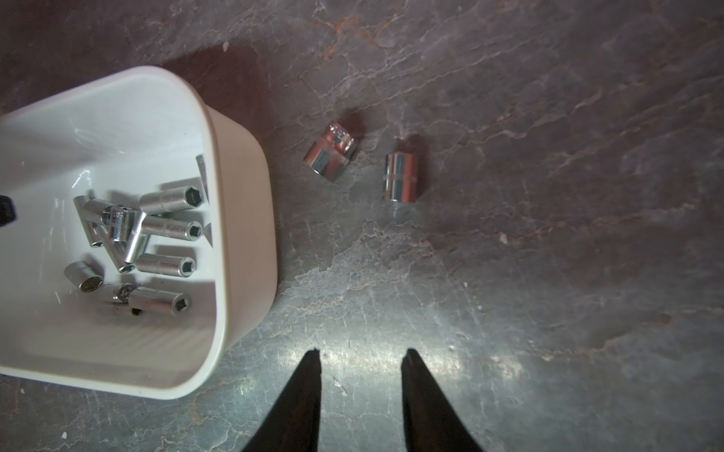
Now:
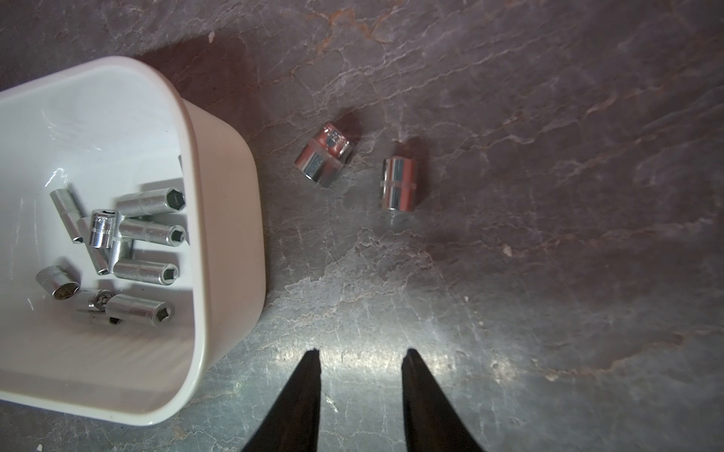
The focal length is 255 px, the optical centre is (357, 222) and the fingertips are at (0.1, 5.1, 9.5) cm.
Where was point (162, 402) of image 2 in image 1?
[184, 378]
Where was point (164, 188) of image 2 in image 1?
[183, 187]
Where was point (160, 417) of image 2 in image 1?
[183, 391]
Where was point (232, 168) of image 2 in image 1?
[247, 166]
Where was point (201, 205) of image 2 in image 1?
[222, 199]
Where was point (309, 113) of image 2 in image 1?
[316, 115]
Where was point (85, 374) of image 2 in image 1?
[111, 358]
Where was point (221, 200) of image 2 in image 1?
[238, 195]
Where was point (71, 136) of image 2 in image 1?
[97, 141]
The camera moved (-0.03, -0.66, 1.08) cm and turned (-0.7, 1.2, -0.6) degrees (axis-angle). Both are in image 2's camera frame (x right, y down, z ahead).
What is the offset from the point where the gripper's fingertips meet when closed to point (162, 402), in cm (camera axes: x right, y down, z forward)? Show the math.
Match in image 1: (184, 378)
Lens distortion: small
With the camera's turn undone = (184, 378) rotated by (0.7, -1.2, 0.6) degrees = (176, 374)
Disparity in y = 374 - 402 = -28 px
Pixels from centre = 374 - 222 = 152 px
Depth = (focal length · move down - pixels from centre · move ahead) / disparity = (255 · (-0.66) - 152 · 1.08) / (-28) = (-168.3 - 164.16) / (-28) = -332.46 / (-28) = 11.9 cm
Right of the camera ≈ -9.1 cm
Down from the camera ≈ 7.9 cm
From the fingertips = (right, down, depth) - fingertips = (-9.1, 7.9, 11.9) - (0.1, 5.1, 9.5) = (-9.2, 2.8, 2.4) cm
Between the fingers? no
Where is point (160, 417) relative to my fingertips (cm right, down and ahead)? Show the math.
Match in image 1: (183, 391)
Lens distortion: small
With the camera's turn undone = (183, 391) rotated by (0.7, -1.2, 0.6) degrees = (175, 387)
Disparity in y = 387 - 417 = -30 px
Pixels from centre = 387 - 222 = 165 px
Depth = (focal length · move down - pixels from centre · move ahead) / disparity = (255 · (-0.66) - 165 · 1.08) / (-30) = (-168.3 - 178.2) / (-30) = -346.5 / (-30) = 11.6 cm
Right of the camera ≈ -9.0 cm
Down from the camera ≈ 8.3 cm
From the fingertips = (right, down, depth) - fingertips = (-9.0, 8.3, 11.6) - (0.1, 5.1, 9.5) = (-9.1, 3.2, 2.1) cm
Between the fingers? no
